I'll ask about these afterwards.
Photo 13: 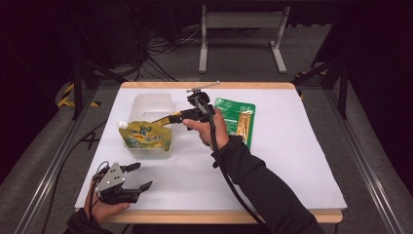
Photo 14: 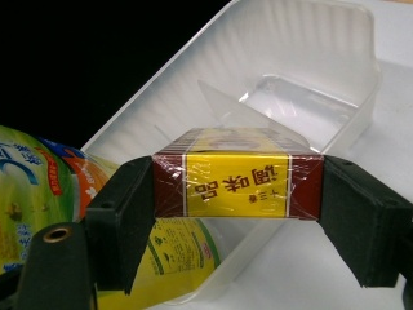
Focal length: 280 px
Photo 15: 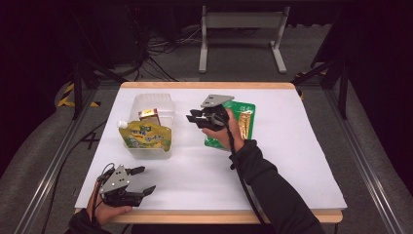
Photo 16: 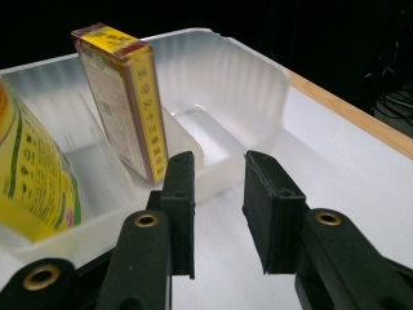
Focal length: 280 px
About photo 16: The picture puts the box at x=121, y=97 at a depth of 190 mm.
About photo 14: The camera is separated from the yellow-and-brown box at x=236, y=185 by 90 mm.
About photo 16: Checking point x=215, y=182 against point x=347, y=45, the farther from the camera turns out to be point x=347, y=45.
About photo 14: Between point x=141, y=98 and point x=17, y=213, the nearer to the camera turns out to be point x=17, y=213.
